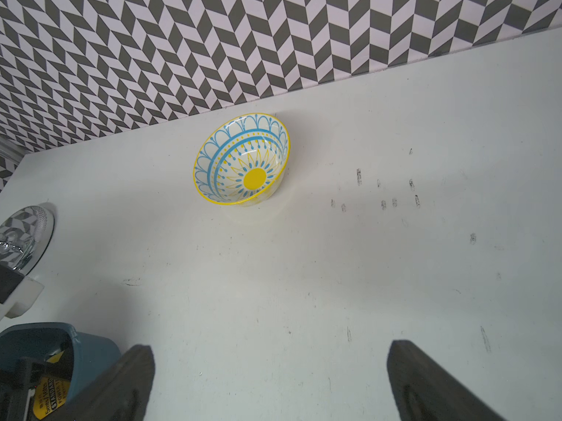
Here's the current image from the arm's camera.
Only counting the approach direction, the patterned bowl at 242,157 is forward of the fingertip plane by 27 cm.
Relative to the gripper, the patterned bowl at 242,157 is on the left.
